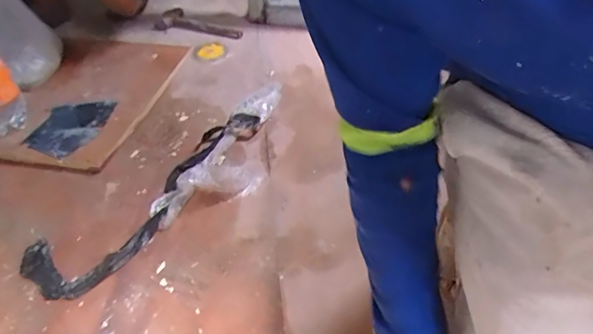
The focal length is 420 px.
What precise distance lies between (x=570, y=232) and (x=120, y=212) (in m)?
0.701

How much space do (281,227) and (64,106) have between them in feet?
2.181

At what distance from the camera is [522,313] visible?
29.5 cm

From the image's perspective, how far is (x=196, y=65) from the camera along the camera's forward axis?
1.259 meters

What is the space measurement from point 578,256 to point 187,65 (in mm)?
1115

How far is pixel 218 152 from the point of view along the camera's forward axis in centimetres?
88.8

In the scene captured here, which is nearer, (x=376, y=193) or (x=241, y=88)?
(x=376, y=193)

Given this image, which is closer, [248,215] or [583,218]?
[583,218]

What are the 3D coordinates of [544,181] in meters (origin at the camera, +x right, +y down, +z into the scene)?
(0.191, 0.012, 0.326)

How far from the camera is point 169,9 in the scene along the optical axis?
1.309m

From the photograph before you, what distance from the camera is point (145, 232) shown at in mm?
733

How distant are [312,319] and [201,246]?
0.730 feet

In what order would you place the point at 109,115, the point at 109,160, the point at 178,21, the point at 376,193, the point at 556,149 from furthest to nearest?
the point at 178,21, the point at 109,115, the point at 109,160, the point at 376,193, the point at 556,149

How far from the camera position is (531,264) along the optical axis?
305mm

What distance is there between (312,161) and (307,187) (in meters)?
0.071

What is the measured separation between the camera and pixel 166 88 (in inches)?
42.95

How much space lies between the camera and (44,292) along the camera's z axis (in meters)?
0.667

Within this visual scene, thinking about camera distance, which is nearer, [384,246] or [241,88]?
[384,246]

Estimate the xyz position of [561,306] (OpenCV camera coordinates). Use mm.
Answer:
(176, 92, 281)

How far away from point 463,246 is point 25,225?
76.3 cm

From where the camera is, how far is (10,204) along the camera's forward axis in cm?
82.7

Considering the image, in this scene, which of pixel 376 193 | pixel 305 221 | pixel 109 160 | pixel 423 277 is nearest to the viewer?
pixel 423 277

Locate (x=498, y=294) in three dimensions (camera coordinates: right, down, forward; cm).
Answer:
(15.1, 9.5, 31.7)
